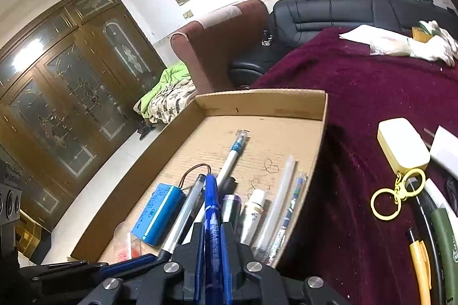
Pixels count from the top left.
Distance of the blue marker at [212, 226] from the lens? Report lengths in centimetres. 12.8 cm
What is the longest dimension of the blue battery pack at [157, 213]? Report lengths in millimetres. 66 mm
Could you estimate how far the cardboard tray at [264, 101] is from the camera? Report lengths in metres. 0.233 m
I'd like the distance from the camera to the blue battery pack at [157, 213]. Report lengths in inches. 7.5 in
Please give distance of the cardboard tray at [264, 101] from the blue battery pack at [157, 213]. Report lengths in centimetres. 18.5 cm
